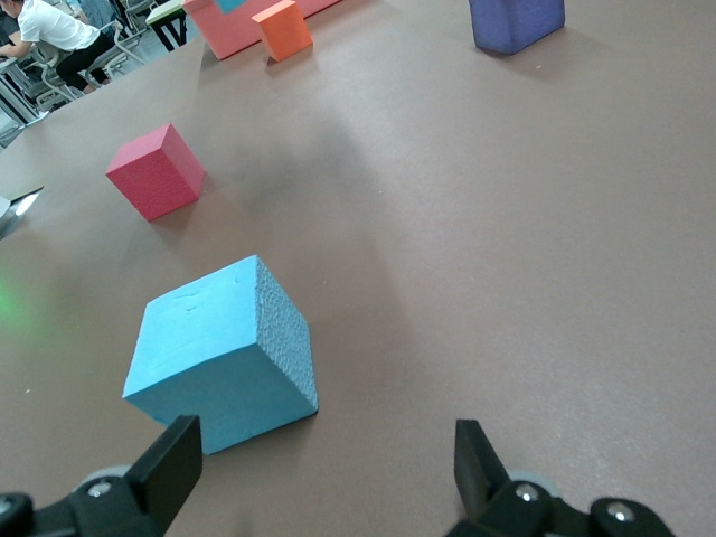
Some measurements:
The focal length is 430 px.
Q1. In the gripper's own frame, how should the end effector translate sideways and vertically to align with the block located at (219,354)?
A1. 4.5 centimetres to the left / 2.6 centimetres up.

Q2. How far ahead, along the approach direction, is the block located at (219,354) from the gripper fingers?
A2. 1.0 centimetres.

